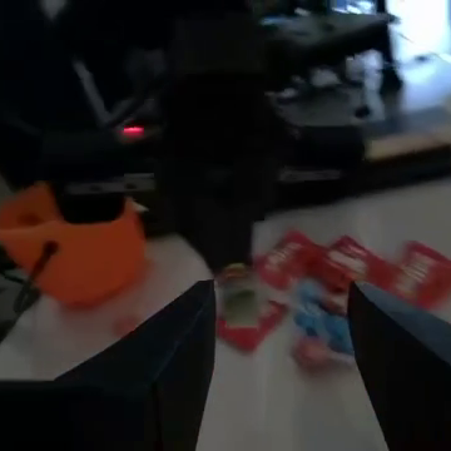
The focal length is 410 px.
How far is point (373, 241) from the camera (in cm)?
48.3
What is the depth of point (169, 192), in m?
0.226
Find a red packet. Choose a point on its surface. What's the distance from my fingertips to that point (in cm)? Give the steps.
Where the fingertips would meet: pixel (287, 297), depth ≈ 10.9 cm
Red packet: pixel (246, 337), depth ≈ 40.3 cm
Forward = object depth - fingertip depth = 40.3 - 10.9 = 29.4 cm
Right of the fingertips ≈ -1.2 cm
Down from the fingertips ≈ 9.0 cm
Distance = √(forward² + right² + down²) = √(29.4² + (-1.2)² + 9.0²) = 30.8 cm
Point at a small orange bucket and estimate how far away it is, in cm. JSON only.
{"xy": [95, 264], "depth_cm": 50.1}
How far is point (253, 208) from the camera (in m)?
0.227
